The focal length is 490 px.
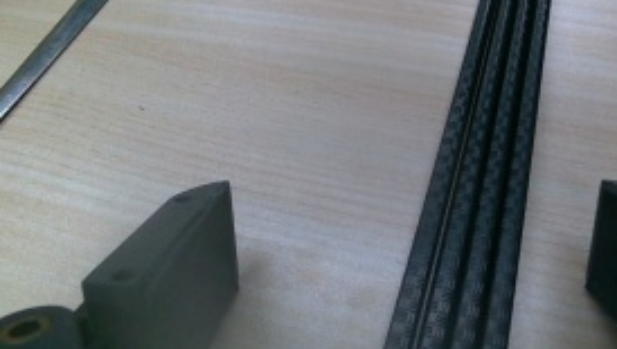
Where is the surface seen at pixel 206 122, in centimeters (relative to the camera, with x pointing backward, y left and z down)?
(-13.2, 2.6, -1.3)

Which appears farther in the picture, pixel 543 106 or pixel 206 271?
pixel 543 106

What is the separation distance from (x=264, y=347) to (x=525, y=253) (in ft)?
0.196

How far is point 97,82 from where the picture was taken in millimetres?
143

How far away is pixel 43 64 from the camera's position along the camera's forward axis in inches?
5.87

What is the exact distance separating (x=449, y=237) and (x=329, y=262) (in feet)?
0.089

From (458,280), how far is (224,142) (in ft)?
0.219

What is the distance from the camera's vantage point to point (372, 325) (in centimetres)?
10.0

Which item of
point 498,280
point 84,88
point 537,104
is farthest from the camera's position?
point 84,88

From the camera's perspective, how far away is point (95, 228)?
0.120 m

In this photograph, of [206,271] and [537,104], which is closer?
[206,271]

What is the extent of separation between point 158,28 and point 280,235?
0.258 feet

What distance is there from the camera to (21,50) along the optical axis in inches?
6.01

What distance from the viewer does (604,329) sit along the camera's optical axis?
93mm

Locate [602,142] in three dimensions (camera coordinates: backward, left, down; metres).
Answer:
(-0.114, -0.073, -0.008)

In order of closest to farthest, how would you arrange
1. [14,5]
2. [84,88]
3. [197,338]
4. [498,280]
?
[197,338], [498,280], [84,88], [14,5]

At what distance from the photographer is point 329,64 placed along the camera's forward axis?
13.7 cm

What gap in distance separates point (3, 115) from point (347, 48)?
0.094 m

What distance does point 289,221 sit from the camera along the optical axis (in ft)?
0.376

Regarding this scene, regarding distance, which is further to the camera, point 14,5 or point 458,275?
point 14,5

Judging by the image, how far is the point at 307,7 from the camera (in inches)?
5.86

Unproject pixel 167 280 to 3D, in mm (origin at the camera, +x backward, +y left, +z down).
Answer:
(-64, 17, 13)

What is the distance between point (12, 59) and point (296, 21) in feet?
0.269
